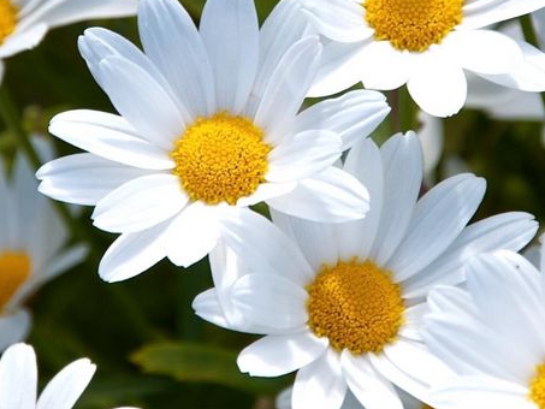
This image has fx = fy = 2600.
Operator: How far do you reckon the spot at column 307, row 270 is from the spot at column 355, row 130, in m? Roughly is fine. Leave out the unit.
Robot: 0.02
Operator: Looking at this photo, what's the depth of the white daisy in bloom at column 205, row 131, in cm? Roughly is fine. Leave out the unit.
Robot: 35
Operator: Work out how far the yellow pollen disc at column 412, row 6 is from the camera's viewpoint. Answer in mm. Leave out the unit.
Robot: 353
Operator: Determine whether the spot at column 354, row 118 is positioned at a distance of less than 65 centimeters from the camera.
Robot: Yes.
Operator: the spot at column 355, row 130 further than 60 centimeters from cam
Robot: No.
